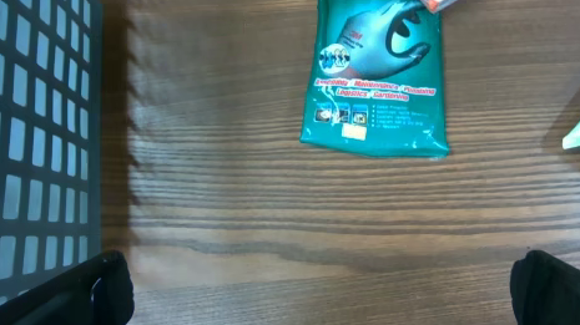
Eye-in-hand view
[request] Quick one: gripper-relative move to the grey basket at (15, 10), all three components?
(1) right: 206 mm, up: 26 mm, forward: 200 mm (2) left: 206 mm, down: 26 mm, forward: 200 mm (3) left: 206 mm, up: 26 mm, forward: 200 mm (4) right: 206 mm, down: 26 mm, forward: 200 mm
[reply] 3
